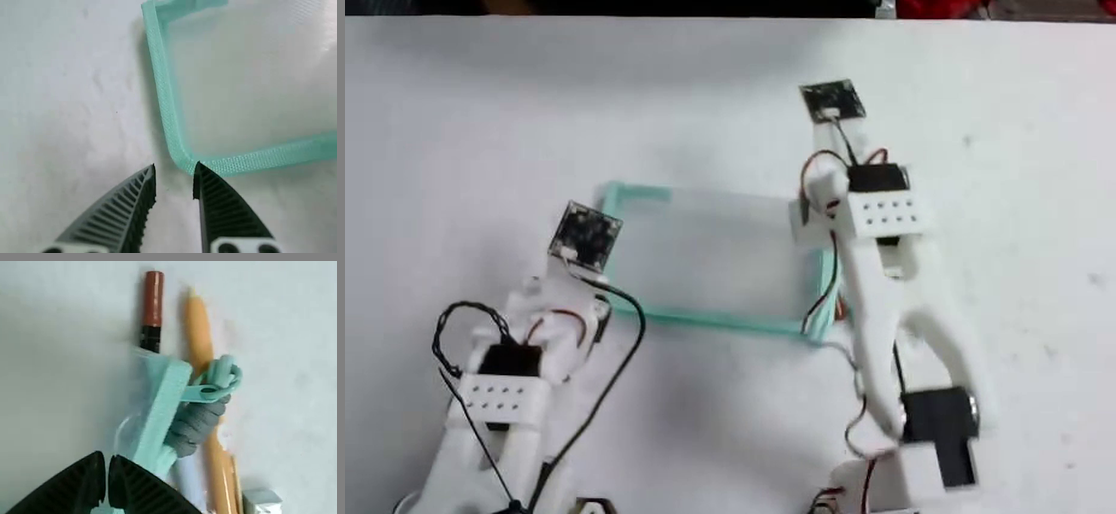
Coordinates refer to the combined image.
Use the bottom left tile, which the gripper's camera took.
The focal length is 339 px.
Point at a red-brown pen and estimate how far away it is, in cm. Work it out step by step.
Location: (152, 302)
Opposite edges: (149, 350), (155, 270)
Apparent size = √((155 - 149)² + (350 - 270)²) = 80 px
Physical size ≈ 3.8 cm
Depth = focal length × physical size / apparent size = 339 × 3.8 / 80 = 16.1 cm
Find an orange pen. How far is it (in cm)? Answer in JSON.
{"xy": [221, 475], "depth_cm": 17.9}
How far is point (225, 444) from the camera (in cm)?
18.3
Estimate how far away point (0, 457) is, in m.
0.18
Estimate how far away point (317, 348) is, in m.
0.17
